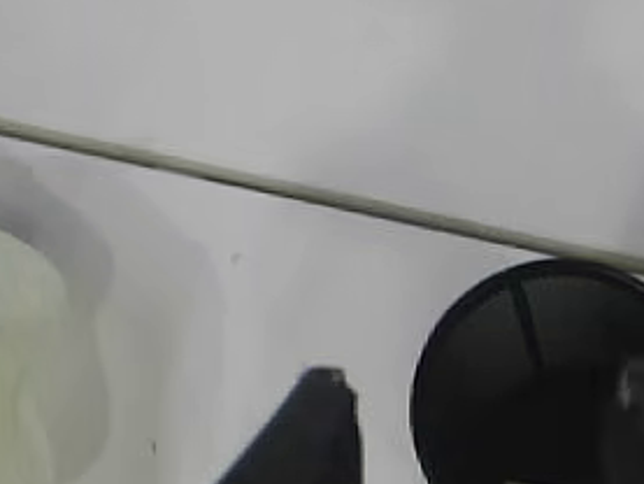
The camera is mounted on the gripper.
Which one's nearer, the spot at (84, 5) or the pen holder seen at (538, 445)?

the pen holder seen at (538, 445)

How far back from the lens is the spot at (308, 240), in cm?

46.4 cm

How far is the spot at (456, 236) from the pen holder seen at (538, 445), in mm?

91 mm

